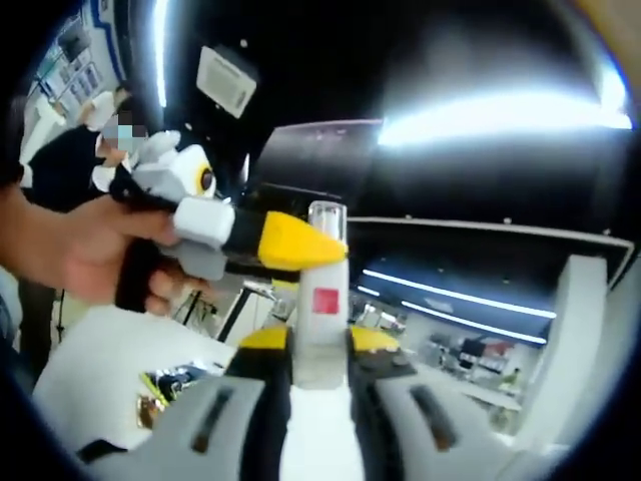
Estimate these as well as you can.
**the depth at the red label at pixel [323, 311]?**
Approx. 0.11 meters.

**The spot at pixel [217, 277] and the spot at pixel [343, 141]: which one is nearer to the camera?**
The spot at pixel [217, 277].

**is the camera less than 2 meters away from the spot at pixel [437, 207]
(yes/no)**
No.

